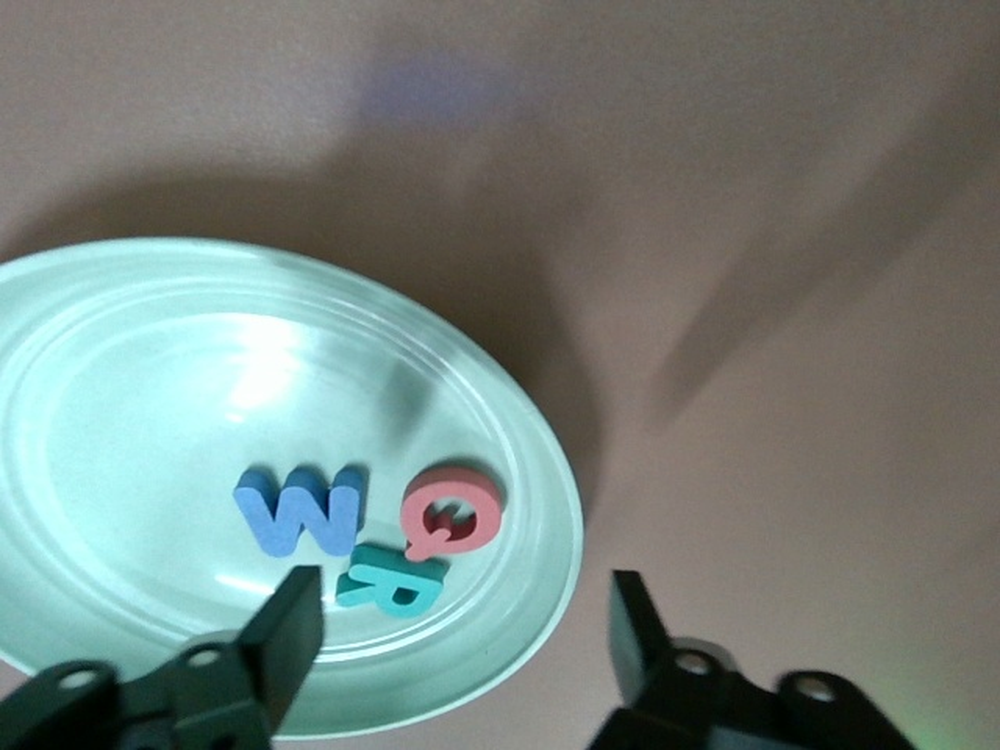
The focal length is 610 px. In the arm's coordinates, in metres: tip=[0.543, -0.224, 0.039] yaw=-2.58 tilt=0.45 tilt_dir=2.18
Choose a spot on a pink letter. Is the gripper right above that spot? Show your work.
Pink letter: pixel (432, 532)
Where the gripper would land: (469, 517)
Offset right in the image ≈ -0.013 m
Offset up in the image ≈ -0.006 m
Image right, in the arm's axes = (cos(yaw), sin(yaw)) = (cos(-2.58), sin(-2.58)) = (-0.846, -0.533)
Image up, in the arm's axes = (-sin(yaw), cos(yaw)) = (0.533, -0.846)
Move = offset right × image right + offset up × image up = -0.013 × (-0.846, -0.533) + (-0.006) × (0.533, -0.846) = (0.008, 0.012) m
New position = tip + move = (0.543, -0.224) + (0.008, 0.012) = (0.551, -0.212) m
Length of the move = √(0.008² + 0.012²) = 0.014 m
Lined up (within 0.02 m)? 0.014 < 0.02, so yes
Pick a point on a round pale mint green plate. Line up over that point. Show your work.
Round pale mint green plate: pixel (167, 366)
Where the gripper would land: (469, 517)
Offset right in the image ≈ -0.083 m
Offset up in the image ≈ 0.056 m
Image right, in the arm's axes = (cos(yaw), sin(yaw)) = (cos(-2.58), sin(-2.58)) = (-0.846, -0.533)
Image up, in the arm's axes = (-sin(yaw), cos(yaw)) = (0.533, -0.846)
Move = offset right × image right + offset up × image up = -0.083 × (-0.846, -0.533) + 0.056 × (0.533, -0.846) = (0.100, -0.003) m
New position = tip + move = (0.543, -0.224) + (0.100, -0.003) = (0.643, -0.227) m
Length of the move = √(0.100² + (-0.003)²) = 0.100 m
Already lined up (within 0.02 m)? 0.100 ≥ 0.02, so no
